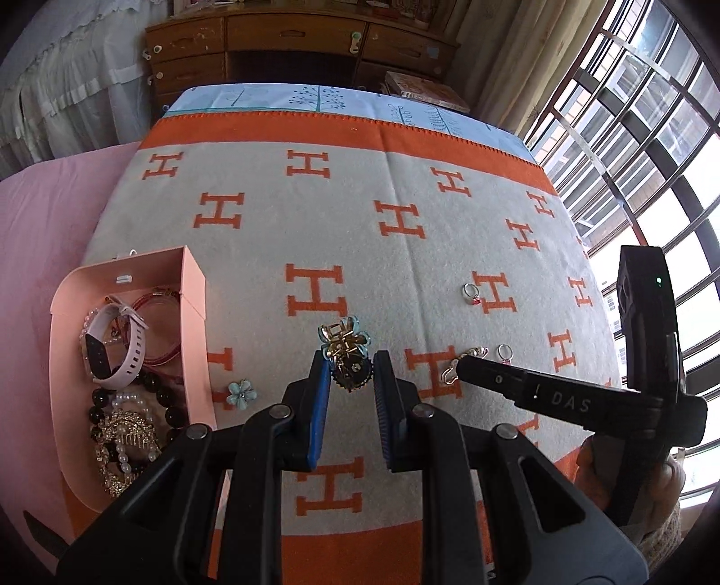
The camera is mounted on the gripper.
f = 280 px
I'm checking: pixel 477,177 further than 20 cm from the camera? yes
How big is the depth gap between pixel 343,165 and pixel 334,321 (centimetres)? 7.9
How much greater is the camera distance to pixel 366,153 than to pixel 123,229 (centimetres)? 10.3
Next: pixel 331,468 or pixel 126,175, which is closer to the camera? pixel 331,468
